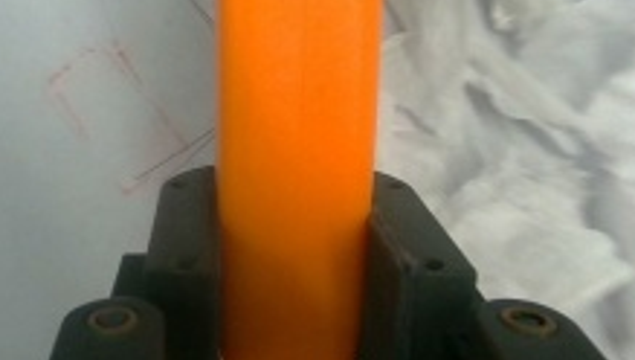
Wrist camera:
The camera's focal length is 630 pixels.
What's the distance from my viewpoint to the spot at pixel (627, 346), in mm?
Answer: 185 millimeters.
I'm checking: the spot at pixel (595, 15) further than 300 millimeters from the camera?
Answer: No.
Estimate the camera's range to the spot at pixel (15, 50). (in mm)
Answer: 182 millimeters.
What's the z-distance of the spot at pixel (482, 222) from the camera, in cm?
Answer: 18.6 centimeters.
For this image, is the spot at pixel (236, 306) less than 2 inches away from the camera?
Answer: No.
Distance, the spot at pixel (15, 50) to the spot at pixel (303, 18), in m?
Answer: 0.135 meters.
